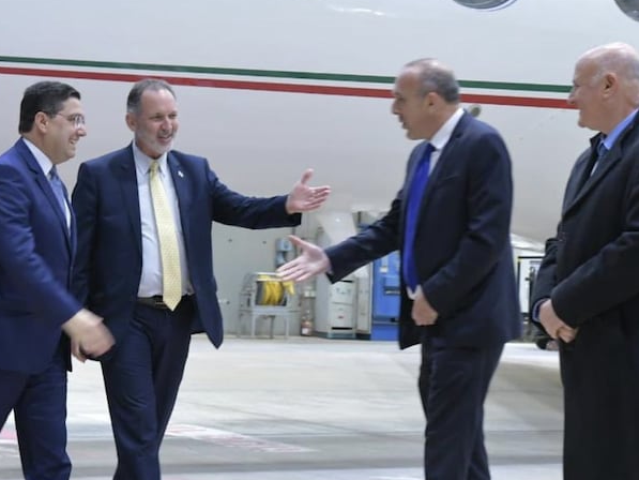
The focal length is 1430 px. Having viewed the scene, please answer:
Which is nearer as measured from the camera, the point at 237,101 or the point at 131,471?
the point at 131,471

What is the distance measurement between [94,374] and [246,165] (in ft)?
21.7

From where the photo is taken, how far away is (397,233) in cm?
549

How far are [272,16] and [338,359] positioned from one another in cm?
1126

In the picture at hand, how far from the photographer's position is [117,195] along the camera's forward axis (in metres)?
5.52

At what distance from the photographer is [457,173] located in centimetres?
499

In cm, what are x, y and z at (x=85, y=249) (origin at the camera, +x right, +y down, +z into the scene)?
(-90, 4, 551)

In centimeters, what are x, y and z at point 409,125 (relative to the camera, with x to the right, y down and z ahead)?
(33, -41, 518)

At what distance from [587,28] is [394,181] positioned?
1.53 m

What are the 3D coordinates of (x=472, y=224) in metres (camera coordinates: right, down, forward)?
(0.52, -0.05, 4.93)

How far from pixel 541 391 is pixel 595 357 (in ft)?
33.4

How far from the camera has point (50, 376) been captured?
5069mm

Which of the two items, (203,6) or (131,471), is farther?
(203,6)

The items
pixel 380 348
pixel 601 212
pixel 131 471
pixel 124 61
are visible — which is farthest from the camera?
pixel 380 348

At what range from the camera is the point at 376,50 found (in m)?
8.42

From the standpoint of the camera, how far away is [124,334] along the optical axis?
541cm

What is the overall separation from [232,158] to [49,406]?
3.56 metres

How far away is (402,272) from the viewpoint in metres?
5.23

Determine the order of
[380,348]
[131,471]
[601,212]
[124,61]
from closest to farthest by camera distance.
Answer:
[601,212]
[131,471]
[124,61]
[380,348]

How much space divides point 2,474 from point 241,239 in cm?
1680

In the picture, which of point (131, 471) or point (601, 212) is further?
point (131, 471)

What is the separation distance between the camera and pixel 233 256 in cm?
2455

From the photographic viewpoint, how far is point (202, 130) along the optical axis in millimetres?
8215
